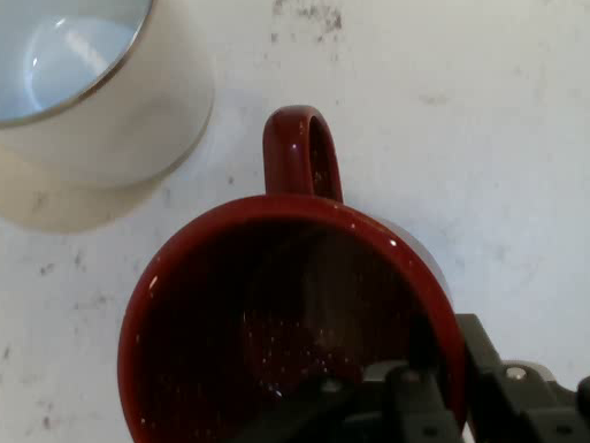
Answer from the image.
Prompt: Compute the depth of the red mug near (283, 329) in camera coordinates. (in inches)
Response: The depth is 9.2 in.

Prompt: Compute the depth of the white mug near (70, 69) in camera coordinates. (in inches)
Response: The depth is 13.5 in.

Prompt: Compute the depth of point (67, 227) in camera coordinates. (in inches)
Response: The depth is 12.9 in.

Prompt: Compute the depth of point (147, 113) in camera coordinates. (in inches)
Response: The depth is 10.6 in.

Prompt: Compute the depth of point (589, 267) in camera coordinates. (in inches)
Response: The depth is 11.5 in.

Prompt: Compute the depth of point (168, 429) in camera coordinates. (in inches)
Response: The depth is 7.5 in.

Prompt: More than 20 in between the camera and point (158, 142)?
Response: no

